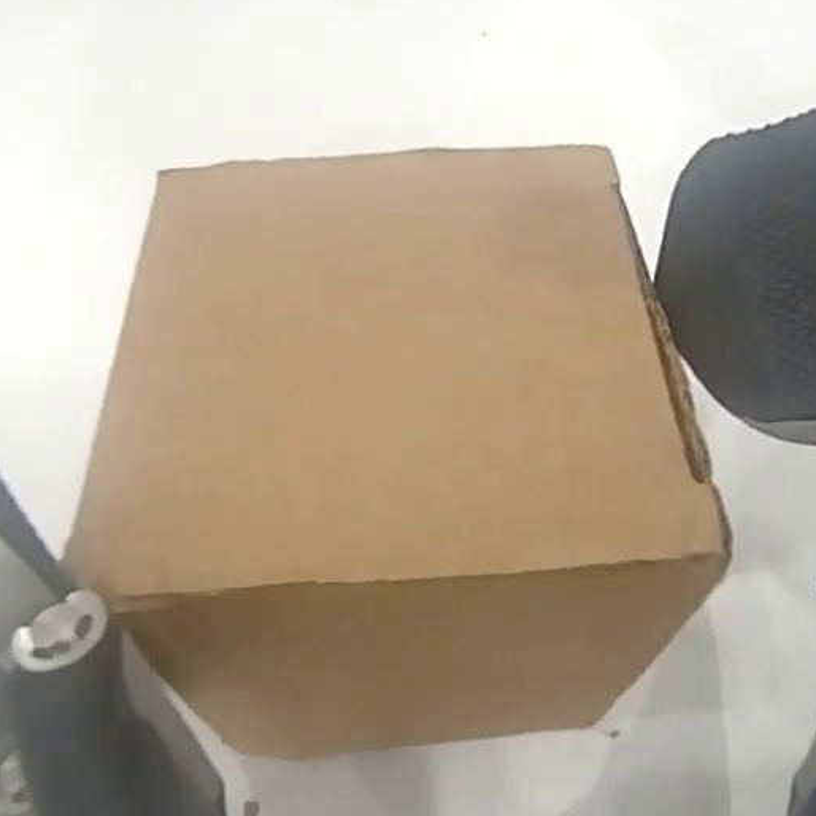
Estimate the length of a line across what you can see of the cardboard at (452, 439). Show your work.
Real size ~ 8.0 cm
Edges: (86, 481), (689, 412)
Size in pixels = sqrt((689 - 86)**2 + (481 - 412)**2) = 607 px
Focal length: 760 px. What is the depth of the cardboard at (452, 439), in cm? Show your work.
Depth = focal length * real size / size in pixels = 760 * 8.0 / 607 = 10.0 cm
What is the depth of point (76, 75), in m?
0.270
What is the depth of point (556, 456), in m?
0.100
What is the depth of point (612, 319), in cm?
11.4
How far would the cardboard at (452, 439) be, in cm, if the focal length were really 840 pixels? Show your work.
Depth = focal length * real size / size in pixels = 840 * 8.0 / 607 = 11.1 cm
